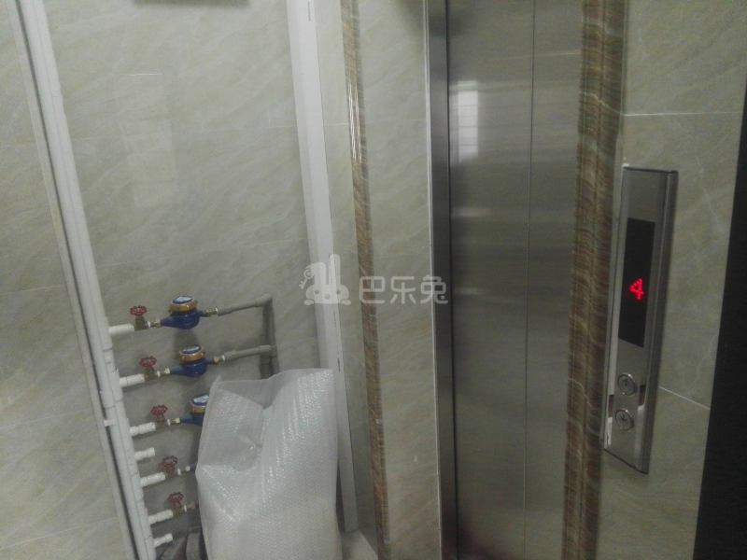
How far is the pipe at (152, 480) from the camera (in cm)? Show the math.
Edge pixels: (140, 483), (166, 475)
Real size: about 9.5 cm
Apparent size = sqrt((166 - 140)^2 + (483 - 475)^2) = 27 px
Focal length: about 600 px
Depth = focal length * real size / apparent size = 600 * 9.5 / 27 = 211.1 cm
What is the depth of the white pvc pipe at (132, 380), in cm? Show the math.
Edge pixels: (119, 383), (145, 377)
Real size: about 8.3 cm
Apparent size = sqrt((145 - 119)^2 + (383 - 377)^2) = 27 px
Depth = focal length * real size / apparent size = 600 * 8.3 / 27 = 184.4 cm
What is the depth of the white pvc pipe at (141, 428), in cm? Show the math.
Edge pixels: (129, 432), (156, 425)
Real size: about 8.9 cm
Apparent size = sqrt((156 - 129)^2 + (432 - 425)^2) = 28 px
Depth = focal length * real size / apparent size = 600 * 8.9 / 28 = 190.7 cm
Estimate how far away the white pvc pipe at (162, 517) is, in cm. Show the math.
Edge pixels: (148, 521), (173, 512)
Real size: about 9.0 cm
Apparent size = sqrt((173 - 148)^2 + (521 - 512)^2) = 27 px
Depth = focal length * real size / apparent size = 600 * 9.0 / 27 = 200.0 cm
